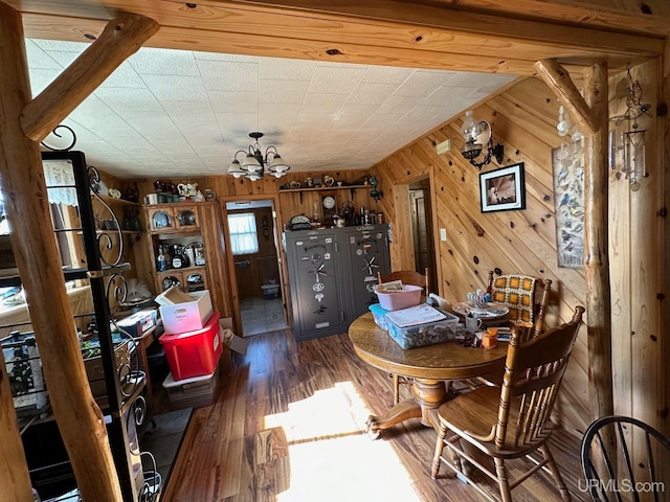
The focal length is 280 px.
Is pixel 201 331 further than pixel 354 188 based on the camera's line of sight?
No

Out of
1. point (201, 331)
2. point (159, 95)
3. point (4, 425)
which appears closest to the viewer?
point (4, 425)

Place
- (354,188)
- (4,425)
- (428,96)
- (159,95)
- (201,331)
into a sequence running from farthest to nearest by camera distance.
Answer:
1. (354,188)
2. (201,331)
3. (428,96)
4. (159,95)
5. (4,425)

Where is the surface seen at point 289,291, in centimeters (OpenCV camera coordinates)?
(-62, 55, 381)

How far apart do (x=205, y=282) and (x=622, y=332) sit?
12.9ft

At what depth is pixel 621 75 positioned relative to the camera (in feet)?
4.14

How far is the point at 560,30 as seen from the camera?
3.36ft

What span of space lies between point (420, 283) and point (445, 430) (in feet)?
3.75

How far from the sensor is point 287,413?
227 cm

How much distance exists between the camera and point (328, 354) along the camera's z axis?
330 cm

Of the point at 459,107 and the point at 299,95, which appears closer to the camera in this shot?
the point at 299,95

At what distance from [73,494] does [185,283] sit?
2.81 meters

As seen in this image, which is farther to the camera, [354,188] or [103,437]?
[354,188]

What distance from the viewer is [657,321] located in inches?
47.6

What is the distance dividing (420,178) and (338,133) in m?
1.17

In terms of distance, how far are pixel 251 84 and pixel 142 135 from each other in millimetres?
1276

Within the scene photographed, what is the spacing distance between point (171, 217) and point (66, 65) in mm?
2326

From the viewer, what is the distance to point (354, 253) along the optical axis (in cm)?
392

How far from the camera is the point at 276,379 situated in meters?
2.84

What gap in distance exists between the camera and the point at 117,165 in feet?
10.1

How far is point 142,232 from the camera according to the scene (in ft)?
12.2

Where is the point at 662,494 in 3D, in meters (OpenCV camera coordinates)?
(1.44, 1.07, 1.23)

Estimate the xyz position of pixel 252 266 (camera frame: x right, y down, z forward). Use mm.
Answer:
(-2014, 372, 6816)
